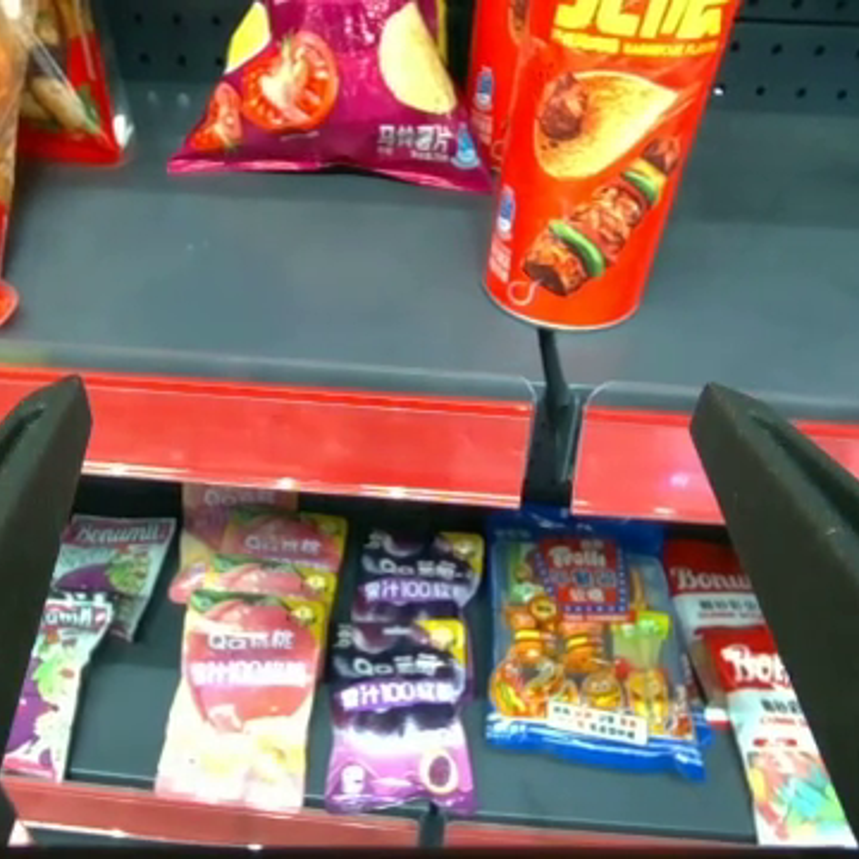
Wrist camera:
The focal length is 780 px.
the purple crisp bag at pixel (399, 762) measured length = 142mm
